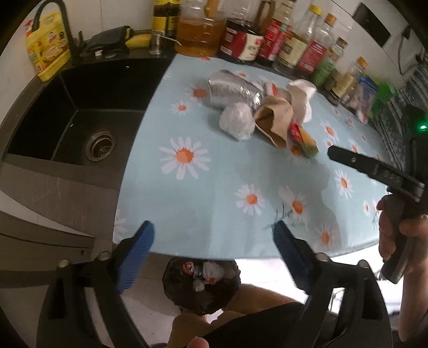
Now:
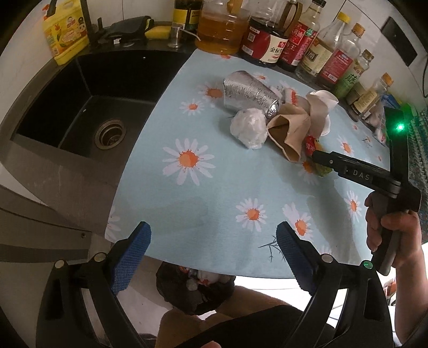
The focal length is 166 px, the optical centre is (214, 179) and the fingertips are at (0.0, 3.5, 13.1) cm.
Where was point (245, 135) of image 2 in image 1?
[234, 128]
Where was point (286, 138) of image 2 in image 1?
[273, 127]
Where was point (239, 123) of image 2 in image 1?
[227, 118]
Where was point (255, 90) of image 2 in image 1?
[239, 86]
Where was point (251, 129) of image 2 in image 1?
[239, 121]
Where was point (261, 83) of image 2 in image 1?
[243, 79]
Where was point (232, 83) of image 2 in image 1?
[216, 82]
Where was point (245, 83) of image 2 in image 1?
[228, 81]
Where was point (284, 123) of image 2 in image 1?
[269, 113]
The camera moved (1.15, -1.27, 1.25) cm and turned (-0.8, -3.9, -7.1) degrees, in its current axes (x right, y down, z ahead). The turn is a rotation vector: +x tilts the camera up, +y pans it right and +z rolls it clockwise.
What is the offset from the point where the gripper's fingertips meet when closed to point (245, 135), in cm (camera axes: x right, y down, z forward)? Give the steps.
Match in image 1: (234, 128)
Lens distortion: small
Without the rotation = (234, 128) rotated by (0.8, 3.9, 7.1) degrees = (252, 128)
Shift in x = 252 - 245 = 7 px, too small to triangulate
Estimated depth: about 19.7 cm
Right of the camera = (x - centre x) * depth / focal length = (245 - 214) * 19.7 / 166 = 3.7 cm
Down from the camera = (y - centre y) * depth / focal length = (135 - 179) * 19.7 / 166 = -5.2 cm
Offset = (right, down, depth) - fingertips = (3.7, -5.2, 19.7) - (0.0, 3.5, 13.1) = (3.7, -8.7, 6.6) cm
Between the fingers? no
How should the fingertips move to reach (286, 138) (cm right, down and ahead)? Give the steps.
Match in image 1: (273, 127)
Lens distortion: small
Without the rotation = (273, 127) rotated by (0.8, 3.9, 7.1) degrees = (293, 132)
Shift in x = 293 - 286 = 7 px, too small to triangulate
Estimated depth: about 20.2 cm
Right of the camera: about 9.6 cm
Down from the camera: about -5.5 cm
Offset = (right, down, depth) - fingertips = (9.6, -5.5, 20.2) - (0.0, 3.5, 13.1) = (9.6, -9.0, 7.1) cm
Between the fingers? no
